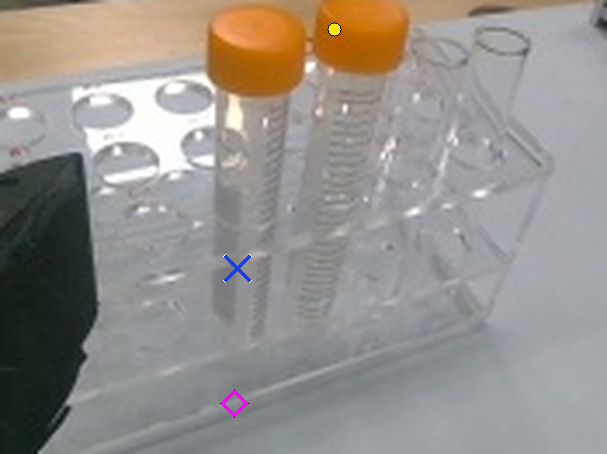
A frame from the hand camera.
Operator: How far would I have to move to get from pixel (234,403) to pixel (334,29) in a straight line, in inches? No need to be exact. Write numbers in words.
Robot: five inches
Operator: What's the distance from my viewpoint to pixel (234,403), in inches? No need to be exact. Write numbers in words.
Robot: nine inches
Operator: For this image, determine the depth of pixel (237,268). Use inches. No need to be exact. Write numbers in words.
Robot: eight inches
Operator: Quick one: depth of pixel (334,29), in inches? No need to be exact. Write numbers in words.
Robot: six inches
